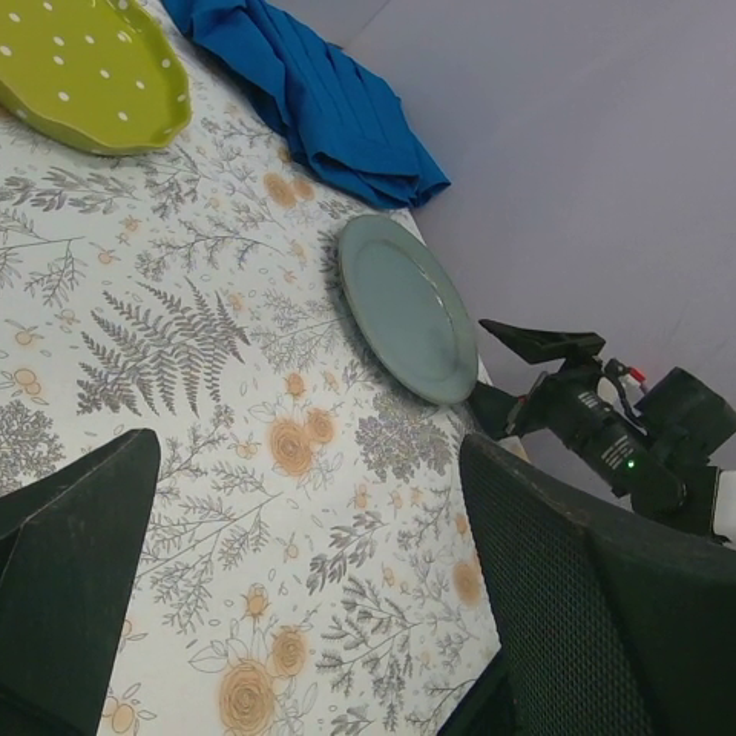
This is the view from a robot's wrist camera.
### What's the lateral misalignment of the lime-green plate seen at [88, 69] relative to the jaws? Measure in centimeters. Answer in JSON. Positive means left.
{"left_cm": 16.8}

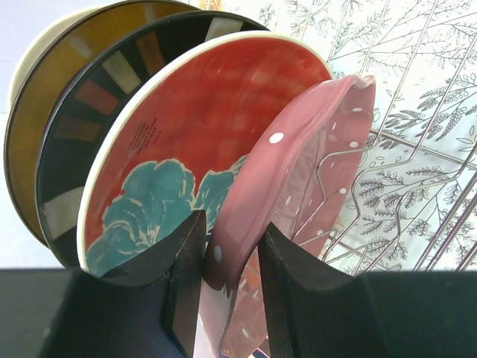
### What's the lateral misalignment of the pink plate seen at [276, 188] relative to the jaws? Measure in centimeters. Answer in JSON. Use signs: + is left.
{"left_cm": -1.8}

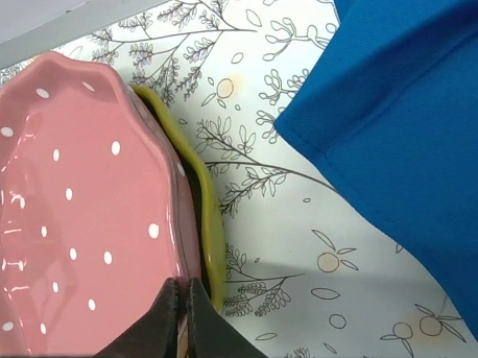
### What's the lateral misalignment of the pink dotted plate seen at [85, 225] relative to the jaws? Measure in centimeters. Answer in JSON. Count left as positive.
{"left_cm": 5.2}

